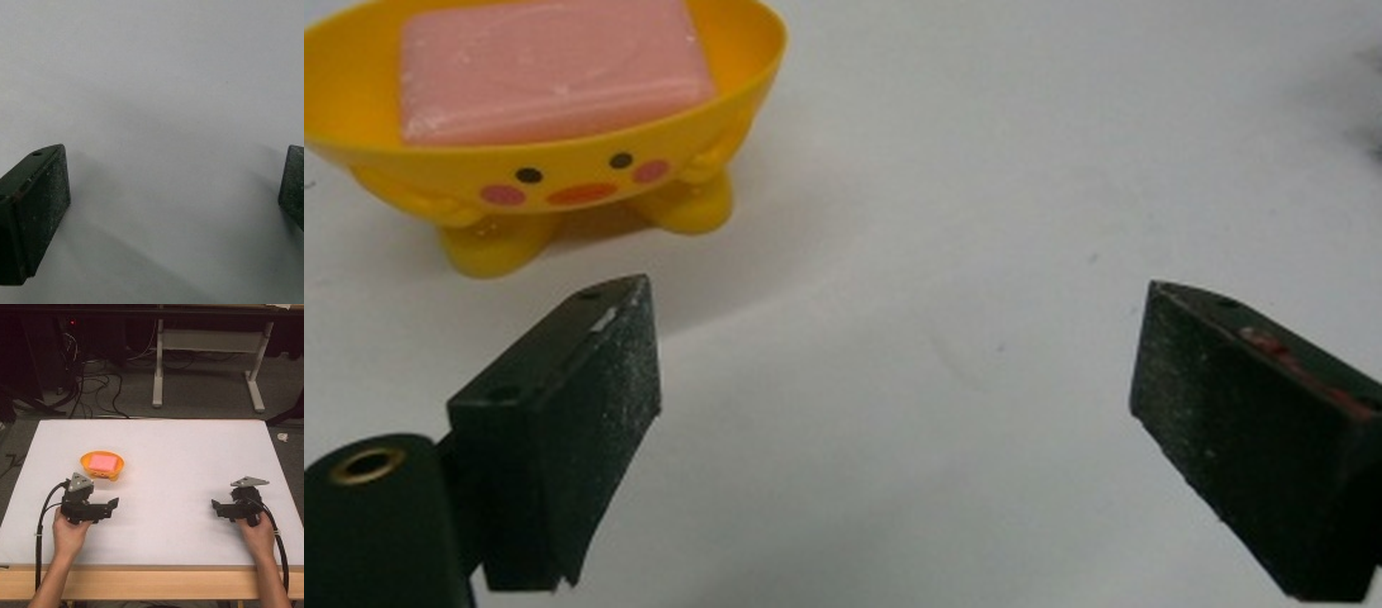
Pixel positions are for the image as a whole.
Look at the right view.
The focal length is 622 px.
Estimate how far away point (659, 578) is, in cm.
14.4
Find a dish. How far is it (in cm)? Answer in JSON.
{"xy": [535, 161], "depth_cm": 14.2}
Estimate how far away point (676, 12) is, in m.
0.175
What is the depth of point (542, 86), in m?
0.153
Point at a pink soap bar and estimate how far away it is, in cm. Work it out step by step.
Position in the image: (554, 64)
Edges: (401, 86), (703, 51)
Size in the image = sqrt((703 - 401)^2 + (86 - 51)^2) = 304 px
Actual size ≈ 7.3 cm
Depth = focal length * actual size / size in the image = 622 * 7.3 / 304 = 14.9 cm
